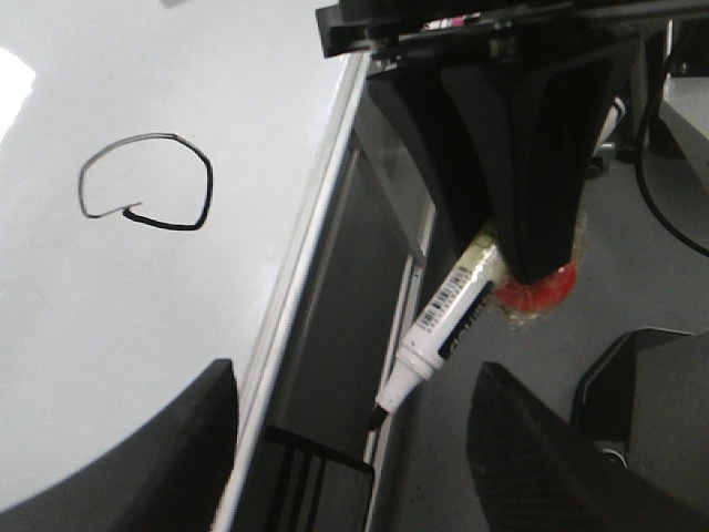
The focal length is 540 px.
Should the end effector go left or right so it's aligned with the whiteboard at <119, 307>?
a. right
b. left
b
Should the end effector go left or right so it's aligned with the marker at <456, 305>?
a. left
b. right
b
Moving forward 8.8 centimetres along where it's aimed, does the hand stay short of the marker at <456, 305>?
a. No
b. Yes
a
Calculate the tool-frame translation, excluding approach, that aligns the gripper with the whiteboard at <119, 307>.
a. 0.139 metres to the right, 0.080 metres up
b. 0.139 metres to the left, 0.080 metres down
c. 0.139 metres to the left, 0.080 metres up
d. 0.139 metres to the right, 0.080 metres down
b
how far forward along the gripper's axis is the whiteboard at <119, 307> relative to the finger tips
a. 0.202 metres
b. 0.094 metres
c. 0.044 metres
a
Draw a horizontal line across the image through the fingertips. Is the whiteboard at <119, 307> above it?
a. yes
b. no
a
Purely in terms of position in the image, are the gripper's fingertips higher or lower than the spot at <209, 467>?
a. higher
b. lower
a
